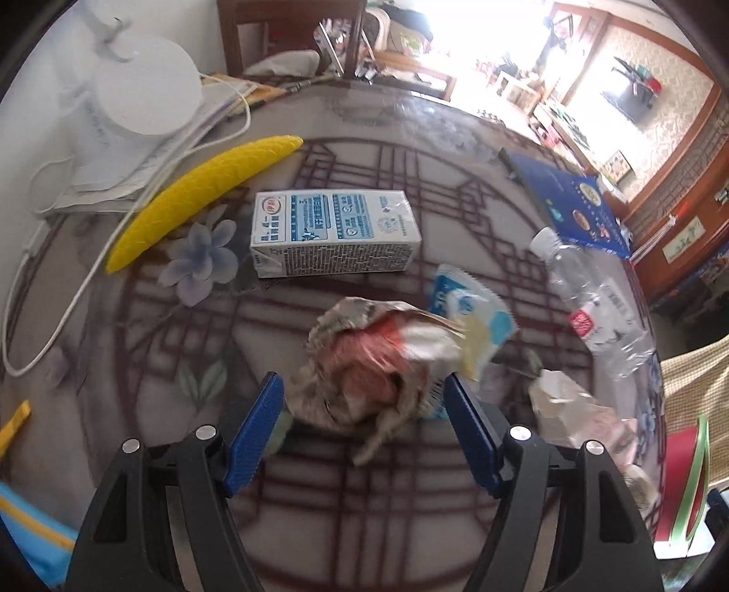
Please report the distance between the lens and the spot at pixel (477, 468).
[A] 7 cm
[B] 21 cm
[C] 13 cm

A

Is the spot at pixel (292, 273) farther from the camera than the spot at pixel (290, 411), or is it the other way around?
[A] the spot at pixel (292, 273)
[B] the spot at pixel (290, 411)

A

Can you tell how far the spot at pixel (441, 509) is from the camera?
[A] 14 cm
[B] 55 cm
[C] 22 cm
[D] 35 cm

A

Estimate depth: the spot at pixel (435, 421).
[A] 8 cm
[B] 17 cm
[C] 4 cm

B

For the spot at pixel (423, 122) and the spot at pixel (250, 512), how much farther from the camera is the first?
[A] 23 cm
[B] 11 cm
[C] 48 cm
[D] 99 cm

A

